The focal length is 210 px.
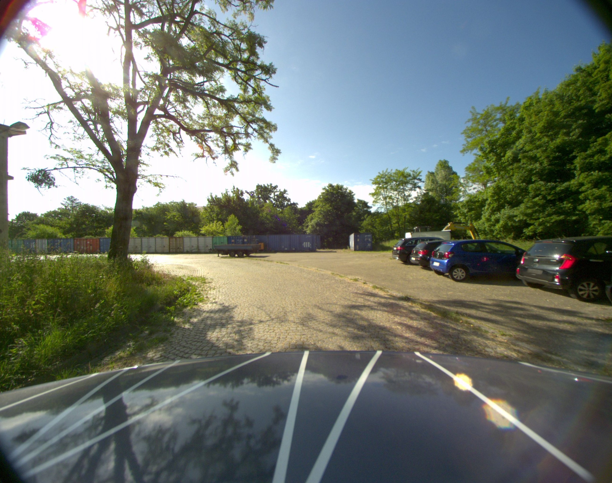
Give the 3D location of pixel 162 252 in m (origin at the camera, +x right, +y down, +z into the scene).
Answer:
(-22.68, 1.35, 33.78)

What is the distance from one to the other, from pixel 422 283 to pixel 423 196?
125 ft

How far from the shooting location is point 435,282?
835 centimetres

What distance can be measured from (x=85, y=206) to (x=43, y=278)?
7885cm

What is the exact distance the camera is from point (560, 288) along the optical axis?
502cm

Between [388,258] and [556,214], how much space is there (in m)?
12.1

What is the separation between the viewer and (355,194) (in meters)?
47.8

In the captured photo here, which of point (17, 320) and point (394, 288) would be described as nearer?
point (17, 320)

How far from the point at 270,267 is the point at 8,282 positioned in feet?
36.6

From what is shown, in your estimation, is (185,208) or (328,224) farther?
(185,208)

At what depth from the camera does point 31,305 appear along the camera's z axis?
3036 mm

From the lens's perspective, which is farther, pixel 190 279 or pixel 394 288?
pixel 190 279

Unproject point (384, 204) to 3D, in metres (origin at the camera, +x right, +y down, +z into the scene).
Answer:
(15.97, -8.23, 44.73)

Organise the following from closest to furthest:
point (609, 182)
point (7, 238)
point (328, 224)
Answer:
point (7, 238) → point (609, 182) → point (328, 224)

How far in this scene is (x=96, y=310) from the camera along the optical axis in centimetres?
414

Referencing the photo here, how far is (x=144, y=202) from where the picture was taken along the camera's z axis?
8.60 metres

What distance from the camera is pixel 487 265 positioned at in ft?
23.8

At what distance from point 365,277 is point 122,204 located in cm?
967

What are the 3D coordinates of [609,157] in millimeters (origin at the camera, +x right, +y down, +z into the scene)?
(18780, -5353, 13363)

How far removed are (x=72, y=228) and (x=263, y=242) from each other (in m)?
65.7

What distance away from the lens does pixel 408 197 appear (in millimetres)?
41752

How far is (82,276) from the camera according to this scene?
4123 millimetres

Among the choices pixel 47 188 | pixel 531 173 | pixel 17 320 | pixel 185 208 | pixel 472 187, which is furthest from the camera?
pixel 185 208
